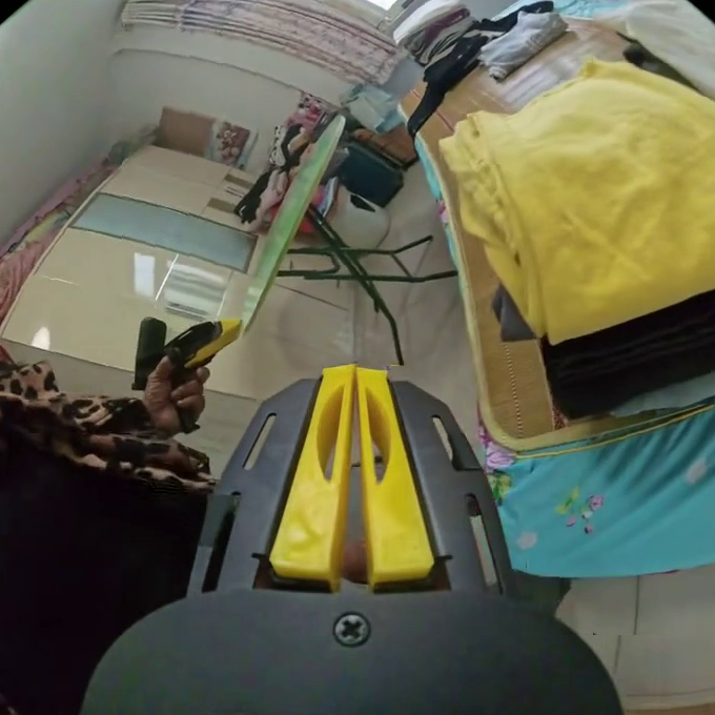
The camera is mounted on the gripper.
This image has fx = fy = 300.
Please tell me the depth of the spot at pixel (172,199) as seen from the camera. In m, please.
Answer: Roughly 2.090 m.
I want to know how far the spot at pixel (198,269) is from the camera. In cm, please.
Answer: Roughly 194.7 cm from the viewpoint.
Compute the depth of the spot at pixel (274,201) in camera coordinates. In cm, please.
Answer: The depth is 213.5 cm.
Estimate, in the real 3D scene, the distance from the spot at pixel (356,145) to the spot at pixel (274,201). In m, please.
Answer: Around 0.879 m.
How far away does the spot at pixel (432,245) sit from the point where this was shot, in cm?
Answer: 185.4 cm or so.
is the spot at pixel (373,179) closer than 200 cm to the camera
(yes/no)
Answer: No
